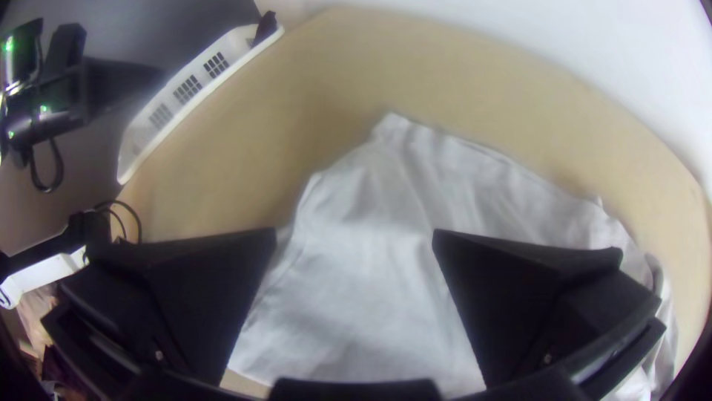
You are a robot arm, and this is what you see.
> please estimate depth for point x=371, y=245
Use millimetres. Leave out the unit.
175
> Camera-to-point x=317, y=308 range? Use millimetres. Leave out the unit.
181
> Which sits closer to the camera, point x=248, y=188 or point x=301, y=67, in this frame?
point x=248, y=188
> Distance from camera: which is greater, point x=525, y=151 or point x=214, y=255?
point x=525, y=151
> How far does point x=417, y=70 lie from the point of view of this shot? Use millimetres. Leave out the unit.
349
